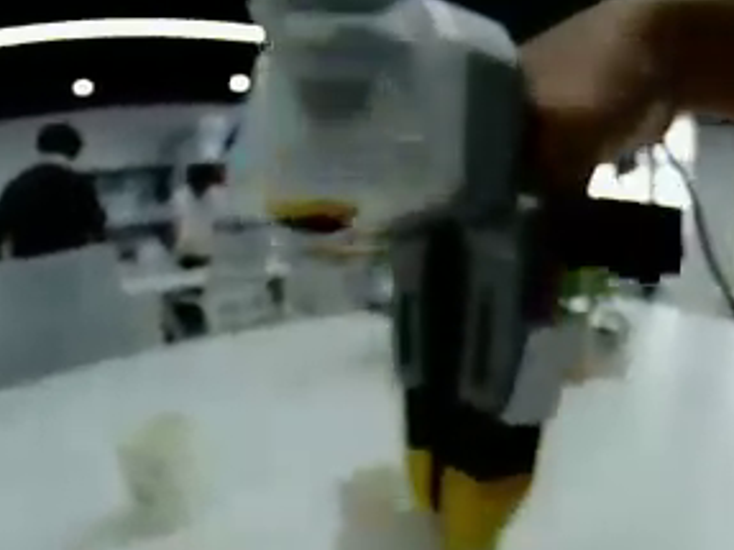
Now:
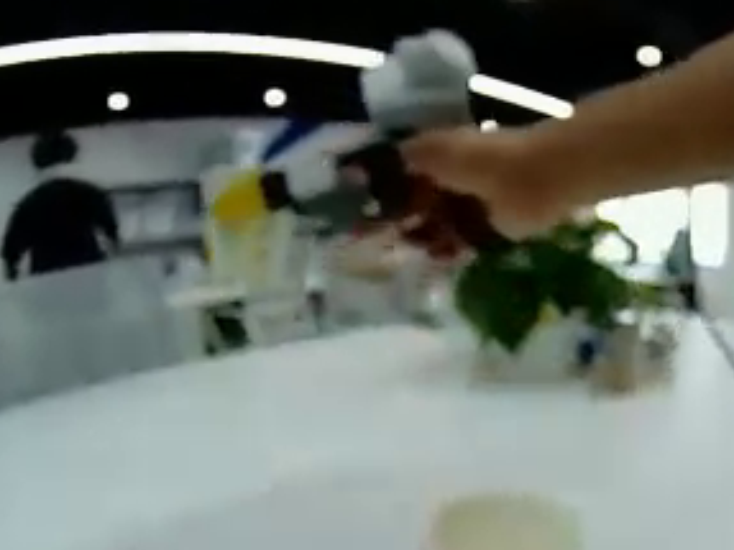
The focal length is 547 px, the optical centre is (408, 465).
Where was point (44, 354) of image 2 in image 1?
[4, 346]
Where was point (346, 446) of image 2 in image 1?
[301, 436]
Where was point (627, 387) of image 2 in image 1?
[581, 375]
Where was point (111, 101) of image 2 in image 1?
[75, 87]
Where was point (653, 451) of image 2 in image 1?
[607, 440]
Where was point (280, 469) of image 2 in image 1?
[234, 460]
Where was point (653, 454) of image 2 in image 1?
[607, 443]
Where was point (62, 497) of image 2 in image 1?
[21, 492]
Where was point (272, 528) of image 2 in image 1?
[226, 520]
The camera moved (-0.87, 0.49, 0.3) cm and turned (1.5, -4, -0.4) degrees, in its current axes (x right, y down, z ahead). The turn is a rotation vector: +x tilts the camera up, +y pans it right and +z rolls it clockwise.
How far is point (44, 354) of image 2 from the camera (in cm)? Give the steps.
Same point in image 1: (4, 346)
Lens distortion: too large to triangulate
Estimated depth ≈ 93.2 cm
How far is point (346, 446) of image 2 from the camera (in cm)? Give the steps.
Same point in image 1: (301, 436)
Lens distortion: small
Without the rotation = (301, 436) rotated by (-1.5, 4, 0.4) degrees = (340, 450)
Shift in x = 340 − 346 = -6 px, too small to triangulate
Estimated depth ≈ 63.1 cm
